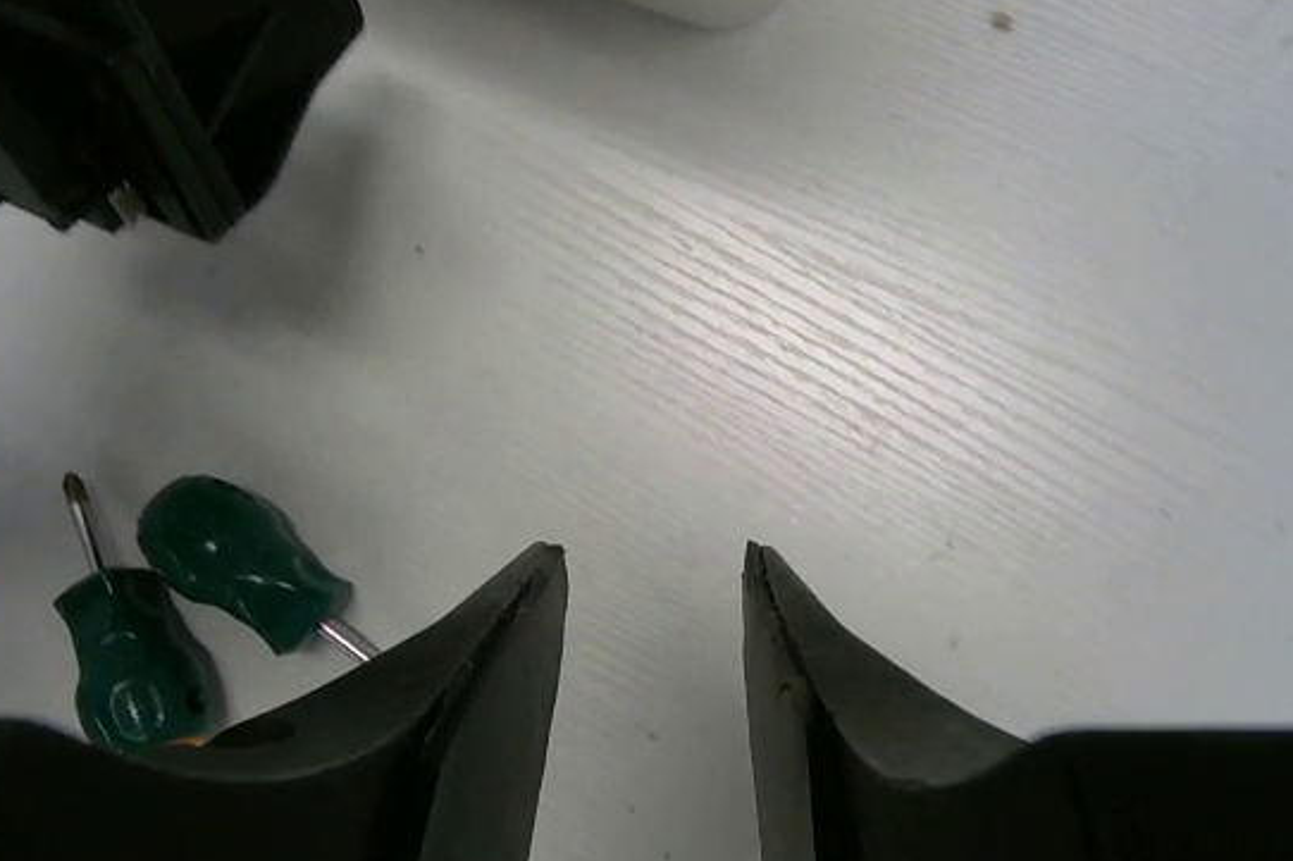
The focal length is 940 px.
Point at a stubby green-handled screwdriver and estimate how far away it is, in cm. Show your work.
Position in the image: (218, 540)
Endpoints: (150, 503), (340, 618)
Size in the image = √((340 - 150)² + (618 - 503)²) = 222 px
Actual size ≈ 6.3 cm
Depth = focal length × actual size / size in the image = 940 × 6.3 / 222 = 26.7 cm
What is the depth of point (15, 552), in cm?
30.6
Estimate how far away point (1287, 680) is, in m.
0.252
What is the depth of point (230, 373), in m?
0.298
